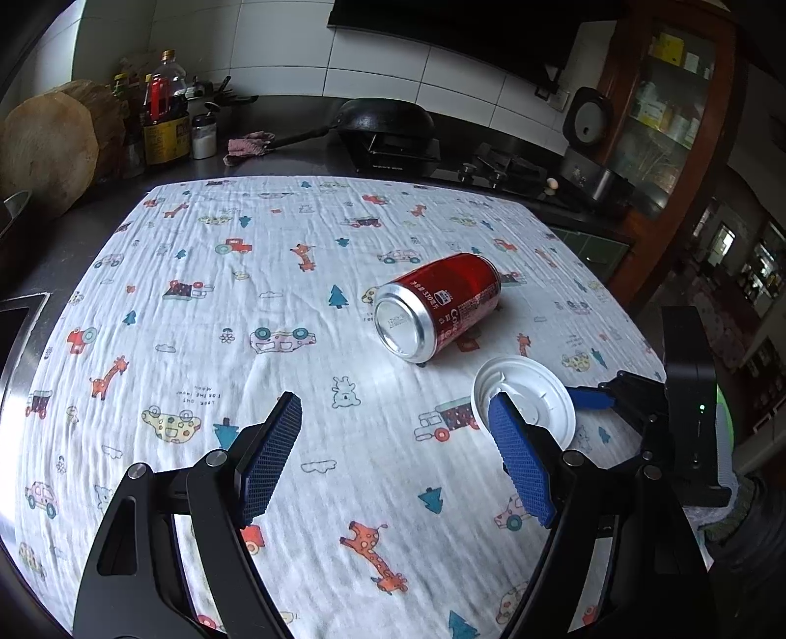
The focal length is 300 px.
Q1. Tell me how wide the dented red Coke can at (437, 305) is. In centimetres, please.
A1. The real width of the dented red Coke can at (437, 305) is roughly 6.1 centimetres.

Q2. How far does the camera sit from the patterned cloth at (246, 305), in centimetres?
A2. The patterned cloth at (246, 305) lies at roughly 24.9 centimetres from the camera.

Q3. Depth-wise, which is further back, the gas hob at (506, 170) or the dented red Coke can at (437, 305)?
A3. Measured from the camera, the farther of the gas hob at (506, 170) and the dented red Coke can at (437, 305) is the gas hob.

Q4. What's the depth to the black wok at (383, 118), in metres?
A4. The black wok at (383, 118) appears at a camera distance of 0.655 metres.

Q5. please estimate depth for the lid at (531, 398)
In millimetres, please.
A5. The lid at (531, 398) lies at roughly 236 millimetres from the camera.

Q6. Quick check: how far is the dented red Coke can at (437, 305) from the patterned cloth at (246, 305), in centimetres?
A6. The distance from the dented red Coke can at (437, 305) to the patterned cloth at (246, 305) is 16.8 centimetres.

